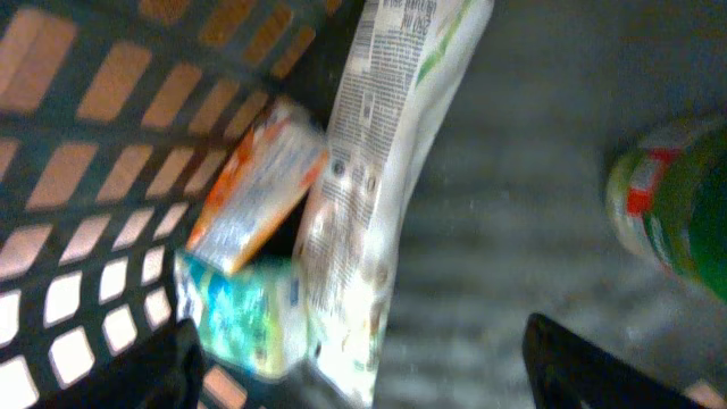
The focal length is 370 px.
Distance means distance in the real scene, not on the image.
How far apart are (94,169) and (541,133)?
18.1 centimetres

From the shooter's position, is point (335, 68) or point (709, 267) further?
point (335, 68)

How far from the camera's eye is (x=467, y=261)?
0.188m

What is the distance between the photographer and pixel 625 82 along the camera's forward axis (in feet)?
0.521

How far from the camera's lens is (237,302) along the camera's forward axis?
0.556 ft

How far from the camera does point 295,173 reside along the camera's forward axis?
0.518 feet

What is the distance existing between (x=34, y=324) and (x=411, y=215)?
16.8cm

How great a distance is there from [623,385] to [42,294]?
0.191 meters

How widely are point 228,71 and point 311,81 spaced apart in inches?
1.98

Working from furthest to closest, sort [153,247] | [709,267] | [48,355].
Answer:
[153,247], [48,355], [709,267]

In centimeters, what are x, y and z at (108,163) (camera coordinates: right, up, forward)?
(-9.0, 1.5, 12.8)

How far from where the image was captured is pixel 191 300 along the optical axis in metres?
0.190

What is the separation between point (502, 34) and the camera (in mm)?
165

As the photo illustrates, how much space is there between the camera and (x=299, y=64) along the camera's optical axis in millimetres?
173

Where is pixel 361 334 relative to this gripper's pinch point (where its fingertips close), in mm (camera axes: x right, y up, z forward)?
(0, -24, 69)

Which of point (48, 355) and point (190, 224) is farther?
point (190, 224)

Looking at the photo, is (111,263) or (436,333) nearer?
(111,263)

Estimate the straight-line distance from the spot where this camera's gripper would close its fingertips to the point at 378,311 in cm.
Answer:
6.7

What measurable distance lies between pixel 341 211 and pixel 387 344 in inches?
3.50

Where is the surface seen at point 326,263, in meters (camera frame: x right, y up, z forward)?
(-0.017, -0.026, 0.170)

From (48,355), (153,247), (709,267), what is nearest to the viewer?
(709,267)

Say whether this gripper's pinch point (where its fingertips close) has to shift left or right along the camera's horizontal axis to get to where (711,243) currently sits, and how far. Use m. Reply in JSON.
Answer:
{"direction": "right", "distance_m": 0.103}

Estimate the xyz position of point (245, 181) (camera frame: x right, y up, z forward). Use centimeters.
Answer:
(-5.1, 1.1, 16.0)

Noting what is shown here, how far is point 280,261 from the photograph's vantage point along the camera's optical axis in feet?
0.585

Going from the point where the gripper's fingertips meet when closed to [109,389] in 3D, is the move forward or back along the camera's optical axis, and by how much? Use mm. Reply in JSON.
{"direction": "back", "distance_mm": 28}

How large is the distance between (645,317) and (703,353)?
2.8 centimetres

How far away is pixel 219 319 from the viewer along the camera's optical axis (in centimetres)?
17.6
